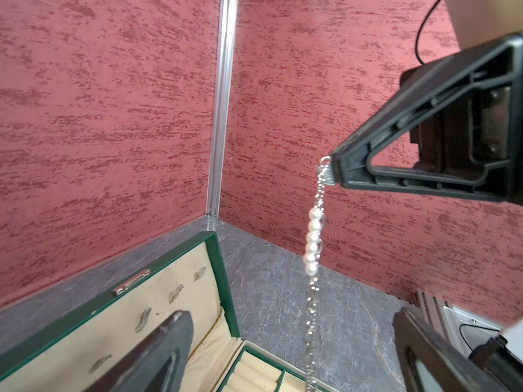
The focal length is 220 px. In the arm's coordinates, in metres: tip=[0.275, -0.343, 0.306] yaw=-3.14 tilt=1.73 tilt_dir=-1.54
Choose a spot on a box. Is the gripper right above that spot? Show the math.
Box: pixel (64, 358)
Going straight down, the gripper lands: below the image
Error right in the image ≈ -0.155 m
Error up in the image ≈ 0.049 m
Image right, in the arm's axes = (cos(yaw), sin(yaw)) = (cos(-3.14), sin(-3.14)) = (-1.000, -0.002)
Image up, in the arm's axes = (-sin(yaw), cos(yaw)) = (0.002, -1.000)
Move = error right * image right + error up * image up = -0.155 * (-1.000, -0.002) + 0.049 * (0.002, -1.000) = (0.155, -0.049) m
Target = tip + move = (0.275, -0.343) + (0.155, -0.049) = (0.430, -0.392) m
Distance to move = sqrt(0.155^2 + (-0.049)^2) = 0.163 m
Lined up (within 0.02 m)? 0.163 >= 0.02, so no
